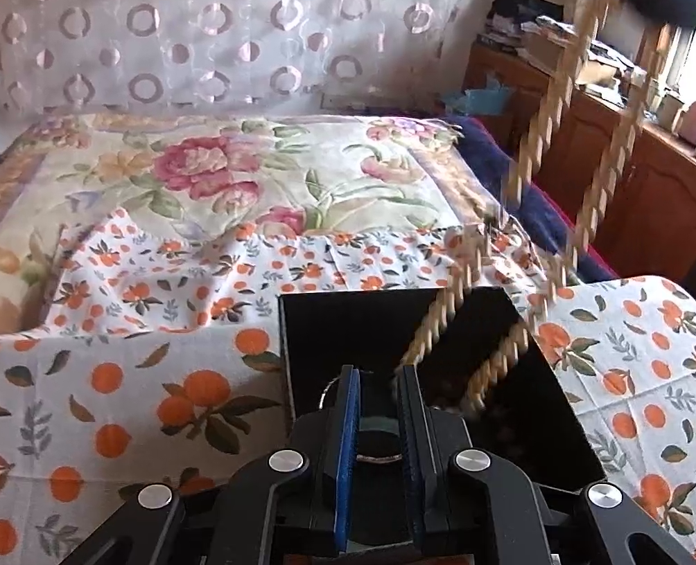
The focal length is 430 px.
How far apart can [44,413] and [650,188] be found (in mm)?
1562

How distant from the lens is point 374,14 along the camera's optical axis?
5.536ft

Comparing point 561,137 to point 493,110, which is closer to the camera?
point 561,137

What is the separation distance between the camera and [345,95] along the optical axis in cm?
194.0

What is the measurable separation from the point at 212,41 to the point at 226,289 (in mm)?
1471

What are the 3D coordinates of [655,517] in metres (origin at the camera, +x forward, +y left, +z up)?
(0.178, -0.181, -0.145)

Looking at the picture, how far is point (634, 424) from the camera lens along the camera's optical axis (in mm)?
232

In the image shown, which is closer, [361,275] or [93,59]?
[361,275]

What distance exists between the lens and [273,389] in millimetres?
234

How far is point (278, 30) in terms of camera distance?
1.648 meters

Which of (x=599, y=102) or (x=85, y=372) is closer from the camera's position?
(x=85, y=372)

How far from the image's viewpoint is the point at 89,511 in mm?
160

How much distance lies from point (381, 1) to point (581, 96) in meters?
0.994

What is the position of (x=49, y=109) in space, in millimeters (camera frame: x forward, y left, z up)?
(1507, 1409, 783)

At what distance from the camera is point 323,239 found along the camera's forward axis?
31.28 inches

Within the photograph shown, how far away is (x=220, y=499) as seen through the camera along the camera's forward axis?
0.221 feet

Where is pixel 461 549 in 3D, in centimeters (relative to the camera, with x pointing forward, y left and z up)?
(6.4, -1.9, -4.8)

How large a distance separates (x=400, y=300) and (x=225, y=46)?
1846 mm

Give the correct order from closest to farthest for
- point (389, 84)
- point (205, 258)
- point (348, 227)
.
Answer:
1. point (205, 258)
2. point (348, 227)
3. point (389, 84)

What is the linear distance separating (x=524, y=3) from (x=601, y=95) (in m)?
0.671

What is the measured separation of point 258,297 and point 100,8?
163.8 cm

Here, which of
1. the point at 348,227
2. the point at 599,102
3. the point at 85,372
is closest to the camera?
the point at 85,372

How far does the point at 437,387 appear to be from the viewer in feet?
0.773
